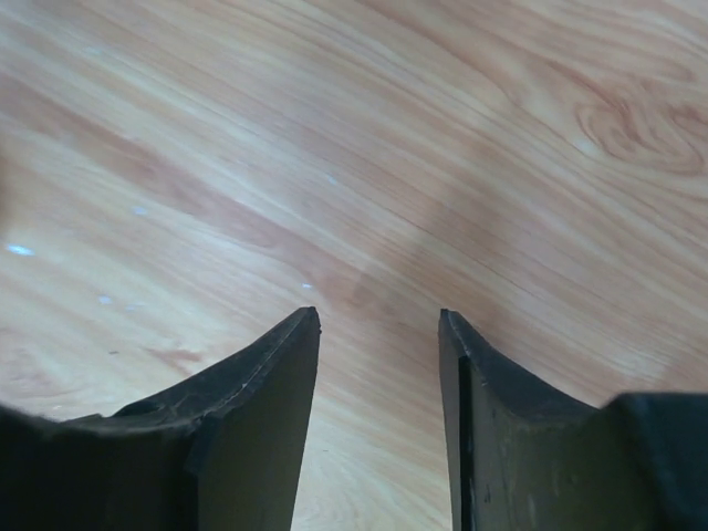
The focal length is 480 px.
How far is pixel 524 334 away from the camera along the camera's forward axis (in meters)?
0.171

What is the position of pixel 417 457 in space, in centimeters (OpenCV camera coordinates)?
(2.6, 7.8, 19.1)

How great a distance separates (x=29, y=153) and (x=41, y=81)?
0.027 metres

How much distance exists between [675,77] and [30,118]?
0.226 metres

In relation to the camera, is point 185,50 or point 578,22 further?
point 185,50

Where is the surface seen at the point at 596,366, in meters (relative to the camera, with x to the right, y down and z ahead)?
(0.091, 0.038, 0.170)

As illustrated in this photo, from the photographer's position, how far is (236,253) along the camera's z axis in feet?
0.599

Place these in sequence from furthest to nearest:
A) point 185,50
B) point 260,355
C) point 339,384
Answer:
point 339,384
point 185,50
point 260,355

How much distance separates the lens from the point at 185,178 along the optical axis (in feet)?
0.587

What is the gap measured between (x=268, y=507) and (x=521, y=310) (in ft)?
0.368

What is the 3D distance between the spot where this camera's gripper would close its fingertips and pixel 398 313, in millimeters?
30

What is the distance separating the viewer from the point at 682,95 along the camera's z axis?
0.473 feet

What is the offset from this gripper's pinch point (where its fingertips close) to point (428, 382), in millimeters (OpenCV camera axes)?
(22, 28, 33)

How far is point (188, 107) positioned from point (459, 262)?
11.1cm

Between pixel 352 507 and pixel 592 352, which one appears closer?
pixel 592 352

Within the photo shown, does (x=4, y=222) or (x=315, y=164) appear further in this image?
(x=4, y=222)

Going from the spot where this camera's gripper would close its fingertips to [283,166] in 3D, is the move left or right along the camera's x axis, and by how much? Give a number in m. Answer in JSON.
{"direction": "left", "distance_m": 0.031}

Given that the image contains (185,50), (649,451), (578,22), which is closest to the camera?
(649,451)

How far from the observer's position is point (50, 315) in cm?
20.3

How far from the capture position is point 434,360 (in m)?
0.180

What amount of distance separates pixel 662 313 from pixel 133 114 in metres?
0.203

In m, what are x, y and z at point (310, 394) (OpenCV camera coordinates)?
(-0.012, 0.037, 0.138)

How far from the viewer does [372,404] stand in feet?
0.617

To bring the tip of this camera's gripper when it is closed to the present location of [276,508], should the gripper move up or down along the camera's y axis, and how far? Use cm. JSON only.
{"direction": "down", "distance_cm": 3.3}

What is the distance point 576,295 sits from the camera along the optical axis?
0.165 m

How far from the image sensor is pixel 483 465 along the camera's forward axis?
70 millimetres

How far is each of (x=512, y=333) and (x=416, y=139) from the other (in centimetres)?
7.9
